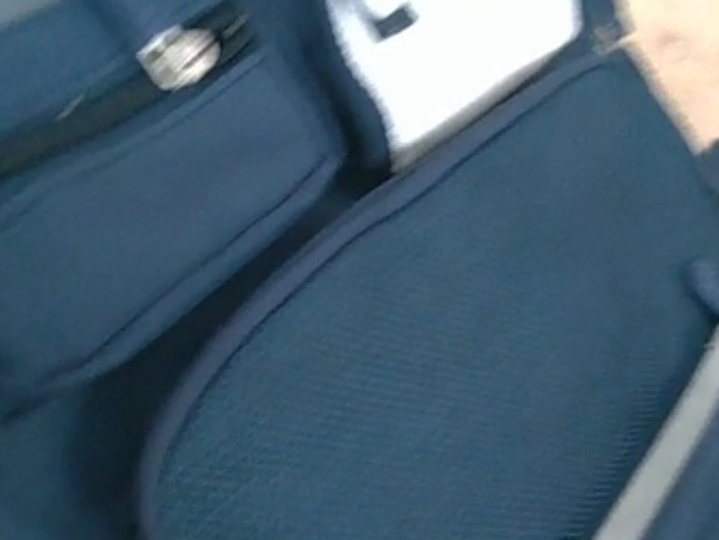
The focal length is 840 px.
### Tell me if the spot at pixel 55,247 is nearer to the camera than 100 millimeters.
no

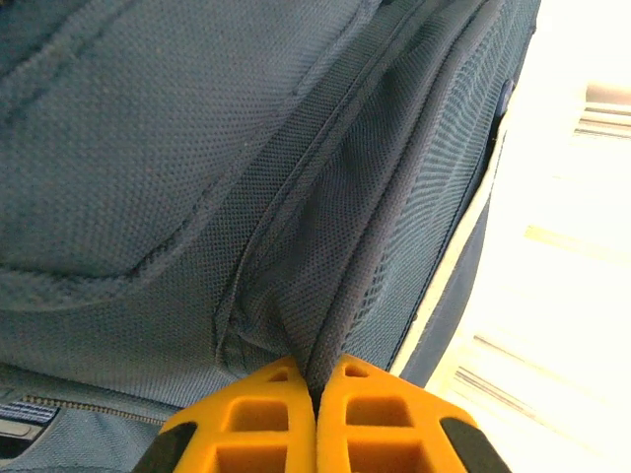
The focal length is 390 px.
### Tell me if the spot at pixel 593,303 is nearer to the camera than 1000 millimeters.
yes

